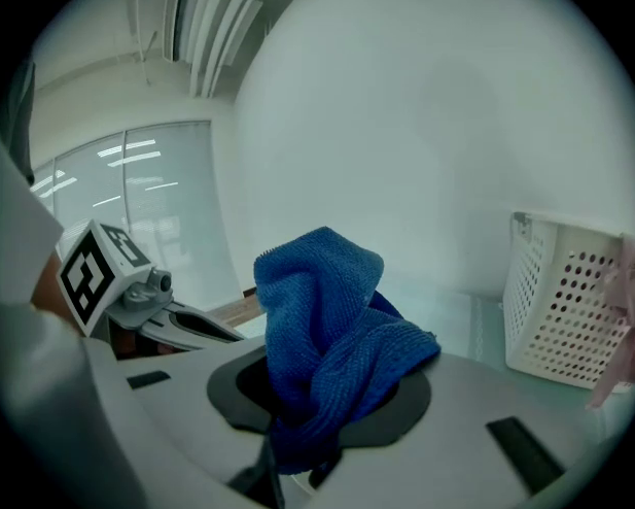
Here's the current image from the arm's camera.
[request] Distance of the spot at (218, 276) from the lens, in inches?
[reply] 70.8
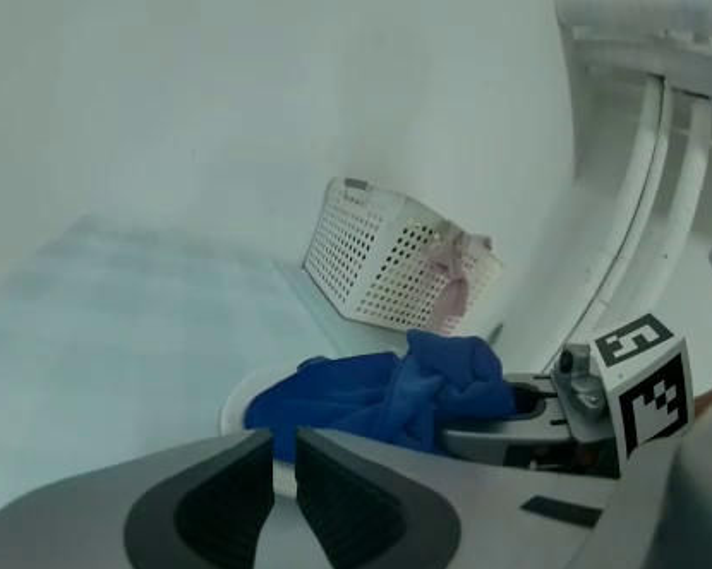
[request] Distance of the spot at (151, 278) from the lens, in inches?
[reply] 10.4
